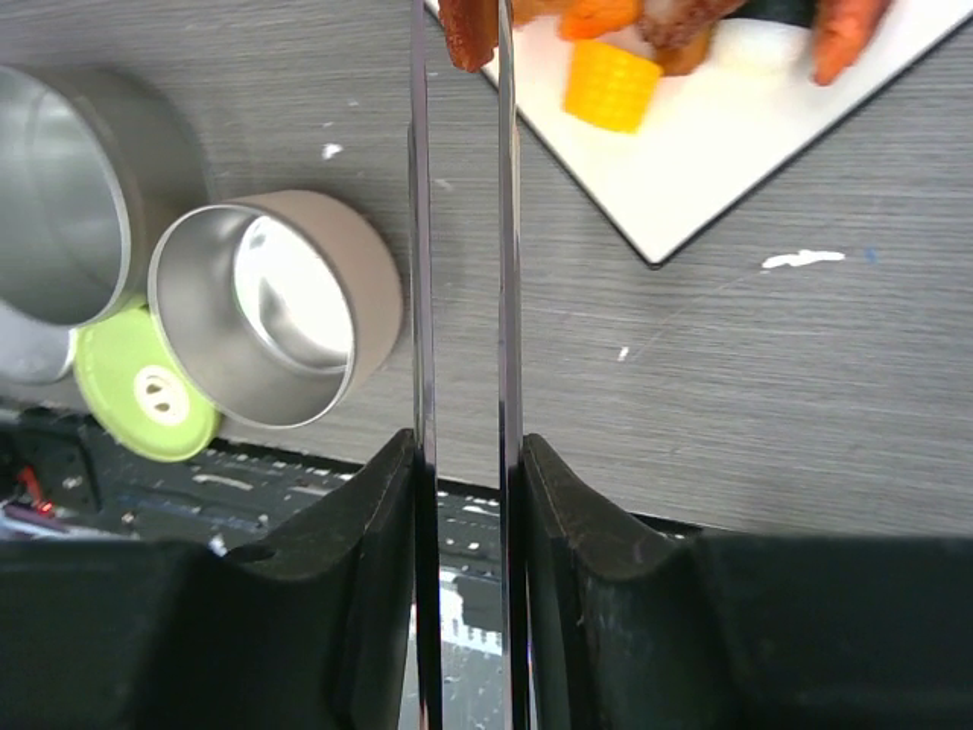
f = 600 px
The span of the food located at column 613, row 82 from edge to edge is 3 centimeters.
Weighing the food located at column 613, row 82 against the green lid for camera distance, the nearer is the food.
